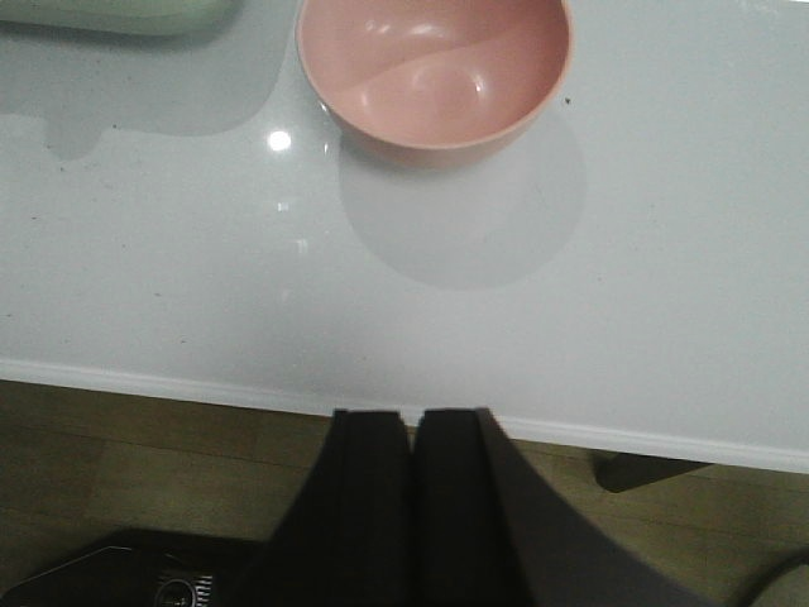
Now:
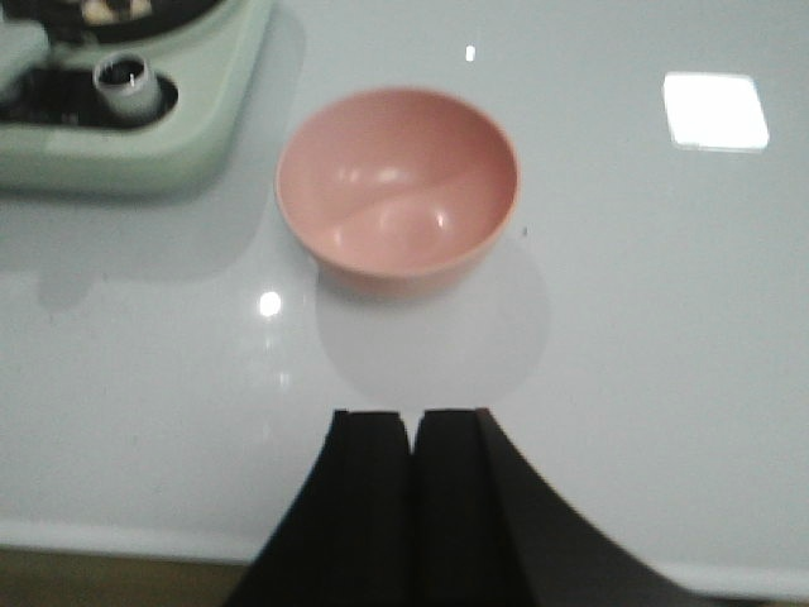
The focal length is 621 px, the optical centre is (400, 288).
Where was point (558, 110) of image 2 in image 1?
out of view
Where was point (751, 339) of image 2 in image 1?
[788, 232]
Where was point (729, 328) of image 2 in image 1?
[768, 219]
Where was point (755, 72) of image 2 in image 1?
out of view
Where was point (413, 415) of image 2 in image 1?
[434, 290]
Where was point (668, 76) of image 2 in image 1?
out of view
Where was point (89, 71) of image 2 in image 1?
out of view
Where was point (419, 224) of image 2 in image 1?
[452, 87]
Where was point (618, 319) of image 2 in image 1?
[654, 203]
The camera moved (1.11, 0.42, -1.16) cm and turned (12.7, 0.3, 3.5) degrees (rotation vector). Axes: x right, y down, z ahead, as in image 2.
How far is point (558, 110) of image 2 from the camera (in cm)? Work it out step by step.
Match in image 1: out of view, so can't triangulate
Estimated depth ≈ 45.9 cm
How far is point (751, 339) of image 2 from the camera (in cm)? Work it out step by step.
Match in image 1: (788, 232)
Lens distortion: small
Corrected for the turn = (788, 232) rotated by (-12.7, -0.3, -3.5) degrees = (784, 347)
Parallax in x = 784 − 751 = 33 px
Pixels from centre = 784 − 400 = 384 px
Depth = (focal length × move right − pixels from centre × move ahead) ÷ parallax = (621 × 1.11 − 384 × (-1.16)) ÷ 33 = (689.31 − (-445.44)) ÷ 33 = 1134.75 ÷ 33 = 34.4 cm
